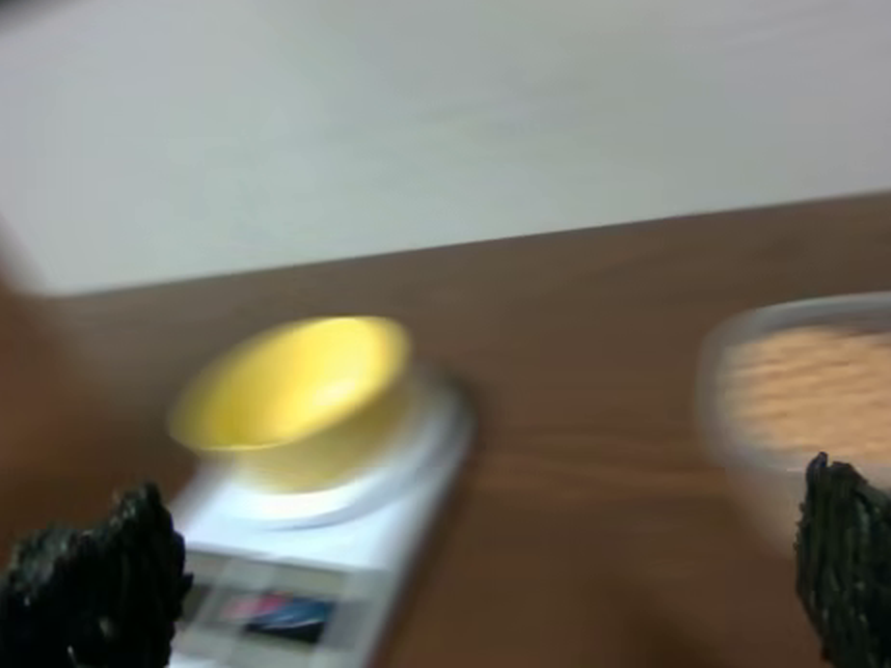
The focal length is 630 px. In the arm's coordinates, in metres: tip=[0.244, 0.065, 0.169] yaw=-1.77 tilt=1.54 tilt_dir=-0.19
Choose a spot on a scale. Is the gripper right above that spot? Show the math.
Scale: pixel (299, 558)
Going straight down, the gripper lands: below the picture
Gap right in the picture ~ -0.137 m
Gap up in the picture ~ 0.161 m
Picture right, in the arm's axes = (cos(yaw), sin(yaw)) = (cos(-1.77), sin(-1.77)) = (-0.198, -0.980)
Picture up, in the arm's axes = (-sin(yaw), cos(yaw)) = (0.980, -0.198)
Move = gap right * picture right + gap up * picture up = -0.137 * (-0.198, -0.980) + 0.161 * (0.980, -0.198) = (0.185, 0.102) m
Target = tip + move = (0.244, 0.065) + (0.185, 0.102) = (0.429, 0.167) m
Length of the move = sqrt(0.185**2 + 0.102**2) = 0.211 m
Lined up (within 0.02 m)? 0.211 >= 0.02, so no
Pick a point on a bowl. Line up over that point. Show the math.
Bowl: pixel (296, 406)
Going straight down, the gripper lands: below the picture
Gap right in the picture ~ -0.154 m
Gap up in the picture ~ 0.265 m
Picture right, in the arm's axes = (cos(yaw), sin(yaw)) = (cos(-1.77), sin(-1.77)) = (-0.198, -0.980)
Picture up, in the arm's axes = (-sin(yaw), cos(yaw)) = (0.980, -0.198)
Move = gap right * picture right + gap up * picture up = -0.154 * (-0.198, -0.980) + 0.265 * (0.980, -0.198) = (0.290, 0.098) m
Target = tip + move = (0.244, 0.065) + (0.290, 0.098) = (0.534, 0.163) m
Length of the move = sqrt(0.290**2 + 0.098**2) = 0.306 m
Lined up before the move (within 0.02 m)? 0.306 >= 0.02, so no
